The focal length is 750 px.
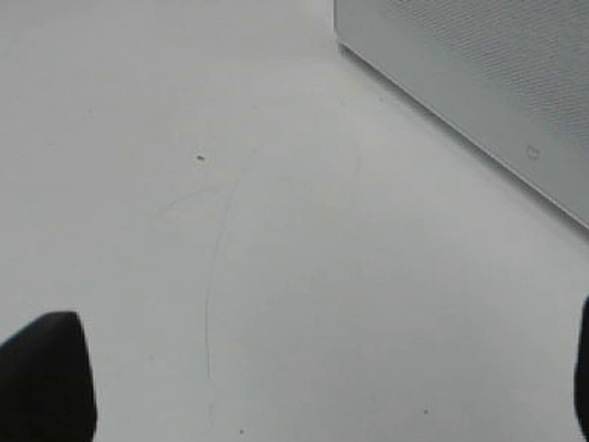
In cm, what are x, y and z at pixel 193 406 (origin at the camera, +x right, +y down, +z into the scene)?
(-5.1, 9.4, 39.4)

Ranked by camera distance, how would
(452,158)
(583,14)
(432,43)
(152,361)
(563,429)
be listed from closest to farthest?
(583,14)
(563,429)
(152,361)
(432,43)
(452,158)

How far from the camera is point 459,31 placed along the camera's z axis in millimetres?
419

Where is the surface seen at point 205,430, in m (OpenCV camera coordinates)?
(-0.044, 0.104, 0.386)

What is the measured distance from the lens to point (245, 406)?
392 mm

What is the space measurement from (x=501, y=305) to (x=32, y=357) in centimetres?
34.6

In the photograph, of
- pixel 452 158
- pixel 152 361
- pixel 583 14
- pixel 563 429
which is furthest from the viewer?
pixel 452 158

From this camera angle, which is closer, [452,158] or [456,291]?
[456,291]

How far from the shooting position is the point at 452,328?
0.41m

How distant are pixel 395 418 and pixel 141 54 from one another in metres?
0.33

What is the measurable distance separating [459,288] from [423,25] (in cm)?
15.7

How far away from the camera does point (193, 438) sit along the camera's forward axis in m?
0.38

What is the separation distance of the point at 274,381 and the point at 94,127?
22.9 centimetres

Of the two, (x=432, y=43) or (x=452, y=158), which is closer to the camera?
(x=432, y=43)

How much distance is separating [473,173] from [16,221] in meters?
0.28

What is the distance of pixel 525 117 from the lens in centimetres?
41.2

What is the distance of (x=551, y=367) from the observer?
0.39m

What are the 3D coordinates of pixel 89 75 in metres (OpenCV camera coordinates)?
(-0.148, -0.106, 0.554)

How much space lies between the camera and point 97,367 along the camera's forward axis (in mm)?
411

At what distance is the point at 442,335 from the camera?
1.334 feet

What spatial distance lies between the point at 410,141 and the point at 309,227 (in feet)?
0.31

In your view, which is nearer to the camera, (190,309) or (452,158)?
(190,309)

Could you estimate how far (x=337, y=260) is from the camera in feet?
1.45
